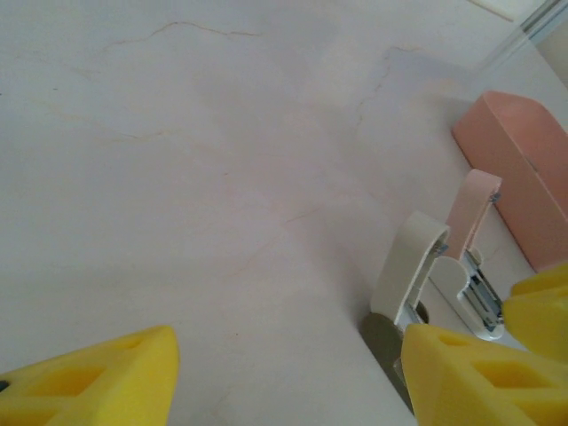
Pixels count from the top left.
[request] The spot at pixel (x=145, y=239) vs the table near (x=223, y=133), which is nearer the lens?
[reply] It looks like the spot at pixel (x=145, y=239) is nearer.
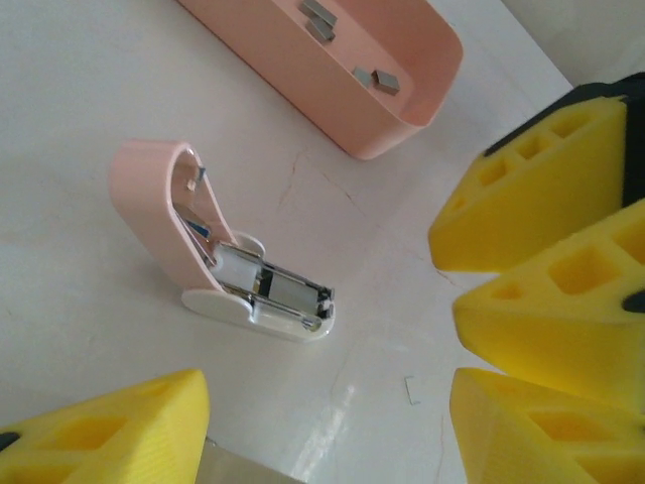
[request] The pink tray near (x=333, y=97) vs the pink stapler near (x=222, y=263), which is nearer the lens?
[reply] It looks like the pink stapler is nearer.
